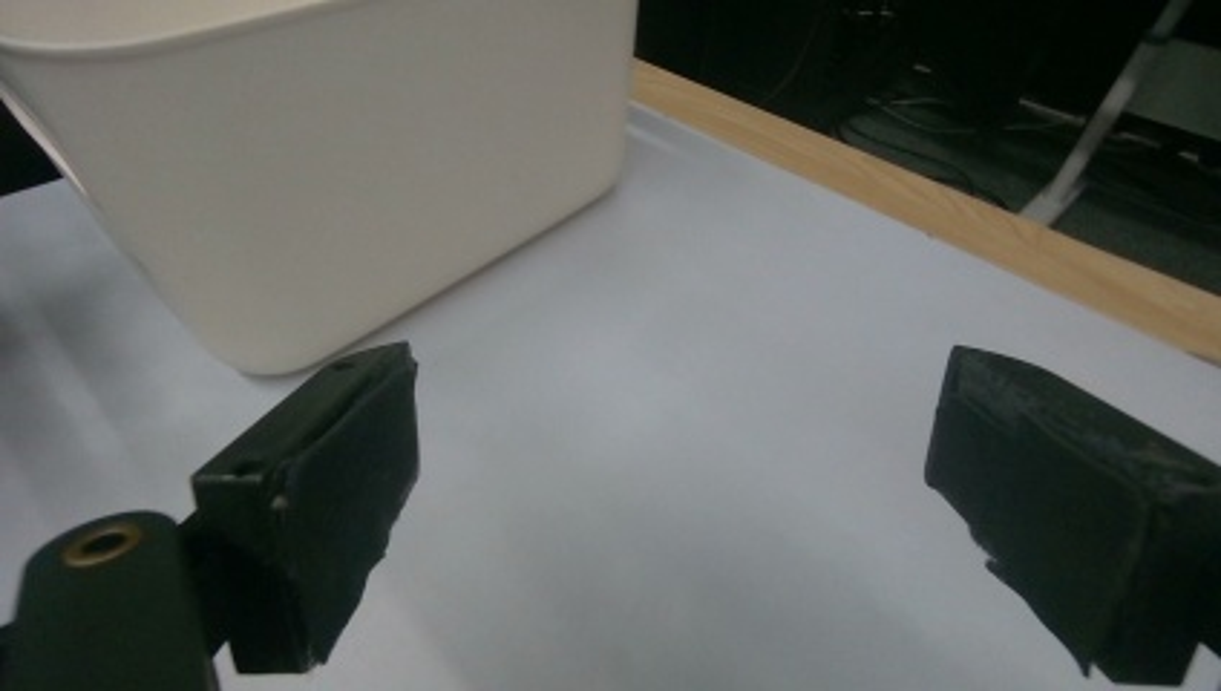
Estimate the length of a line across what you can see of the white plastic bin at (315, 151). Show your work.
Physical size: about 23.6 cm
Edges: (76, 187), (609, 187)
Size in pixels = 609 - 76 = 533 px
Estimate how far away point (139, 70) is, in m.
0.17
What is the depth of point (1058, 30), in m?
1.32
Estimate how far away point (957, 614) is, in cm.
21.3
